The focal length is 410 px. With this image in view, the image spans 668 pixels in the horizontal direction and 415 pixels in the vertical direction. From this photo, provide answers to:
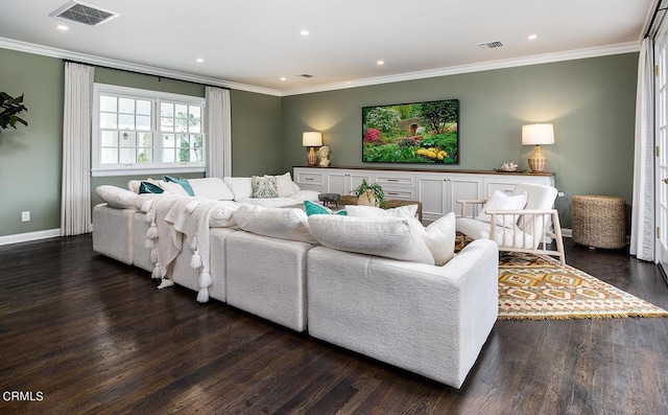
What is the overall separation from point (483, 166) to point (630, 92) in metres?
1.97

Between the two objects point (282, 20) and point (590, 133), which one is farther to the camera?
point (590, 133)

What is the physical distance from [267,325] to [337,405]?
979 mm

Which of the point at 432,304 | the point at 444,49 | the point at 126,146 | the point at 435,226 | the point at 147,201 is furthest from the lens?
the point at 126,146

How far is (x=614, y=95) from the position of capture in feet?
16.8

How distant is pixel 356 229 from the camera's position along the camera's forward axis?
6.94 feet

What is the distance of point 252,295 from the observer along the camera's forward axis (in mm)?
2740

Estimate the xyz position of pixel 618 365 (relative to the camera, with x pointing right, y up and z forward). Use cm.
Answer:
(149, -83, 215)

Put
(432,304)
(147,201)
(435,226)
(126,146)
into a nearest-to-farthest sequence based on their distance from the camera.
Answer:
(432,304), (435,226), (147,201), (126,146)

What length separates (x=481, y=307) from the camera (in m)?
2.21

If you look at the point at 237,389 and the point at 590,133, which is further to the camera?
the point at 590,133

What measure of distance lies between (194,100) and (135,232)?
12.4 feet

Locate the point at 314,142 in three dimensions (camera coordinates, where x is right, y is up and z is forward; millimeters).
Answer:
(-365, 1222, 7730)

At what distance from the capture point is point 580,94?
5.33m

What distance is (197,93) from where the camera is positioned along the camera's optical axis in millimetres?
7086

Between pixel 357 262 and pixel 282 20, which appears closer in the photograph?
pixel 357 262

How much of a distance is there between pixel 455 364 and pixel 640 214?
12.1ft

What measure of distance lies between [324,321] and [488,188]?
415 centimetres

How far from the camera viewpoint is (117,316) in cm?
284

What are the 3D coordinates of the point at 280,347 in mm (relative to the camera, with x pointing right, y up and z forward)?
(-312, -811, 2373)

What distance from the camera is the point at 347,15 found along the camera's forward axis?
3990mm

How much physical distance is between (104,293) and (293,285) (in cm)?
183

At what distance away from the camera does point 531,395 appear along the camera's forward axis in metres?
1.88
